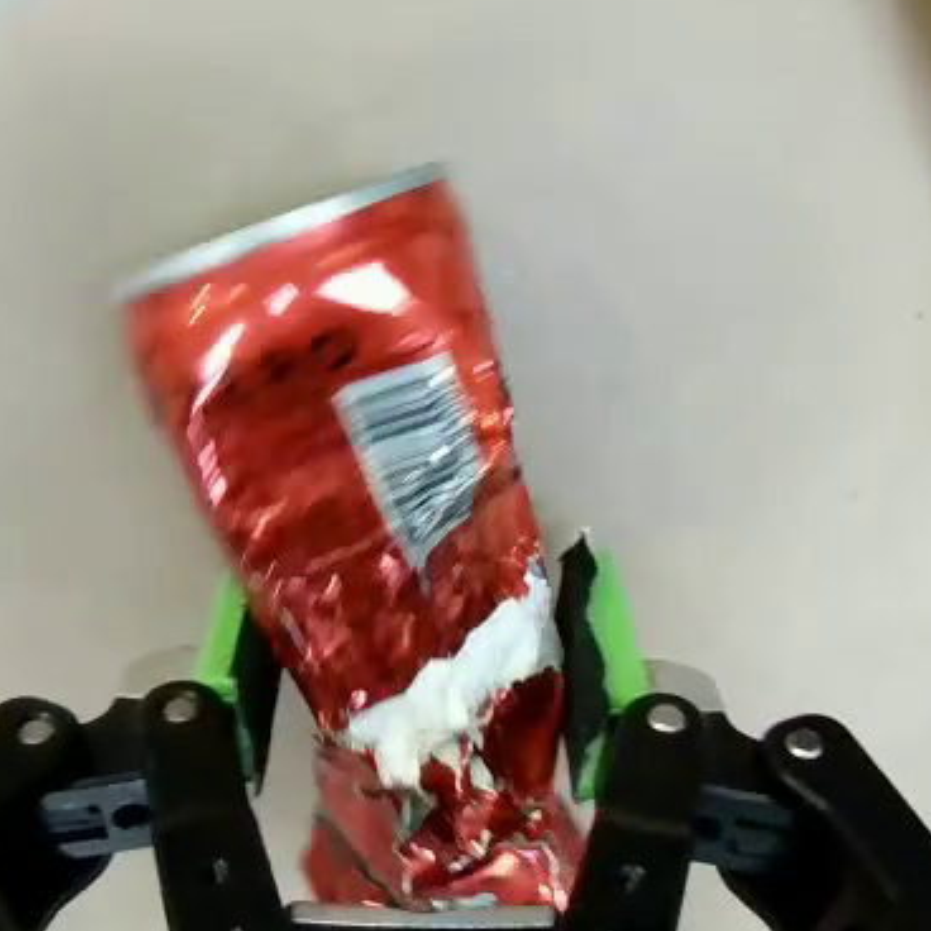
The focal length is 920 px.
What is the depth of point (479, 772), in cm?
12.5
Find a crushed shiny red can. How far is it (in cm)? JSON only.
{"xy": [352, 469], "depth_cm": 12.2}
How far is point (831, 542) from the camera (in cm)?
17.0
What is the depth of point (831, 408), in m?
0.16
